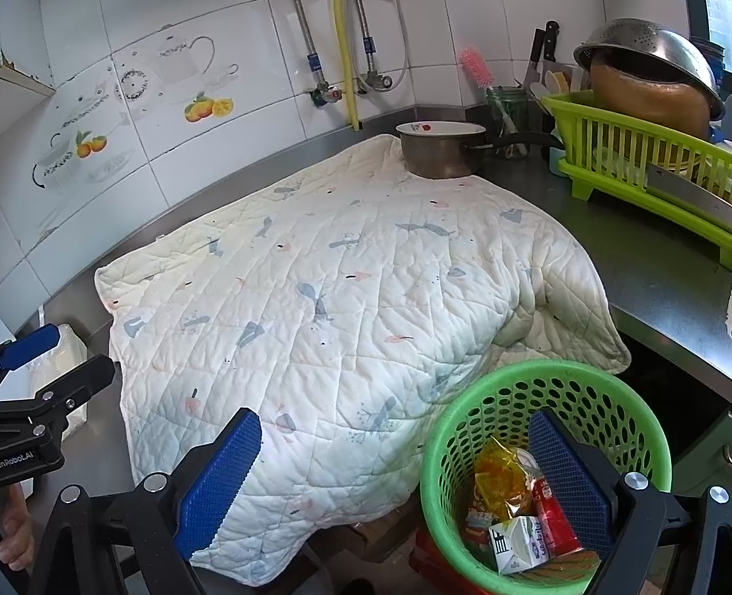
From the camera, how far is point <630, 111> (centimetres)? 32.9 cm
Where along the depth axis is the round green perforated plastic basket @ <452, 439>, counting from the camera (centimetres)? 34.2 cm
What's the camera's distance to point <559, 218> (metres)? 0.471 m
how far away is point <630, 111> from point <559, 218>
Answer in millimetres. 216 mm
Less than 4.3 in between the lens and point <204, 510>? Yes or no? Yes
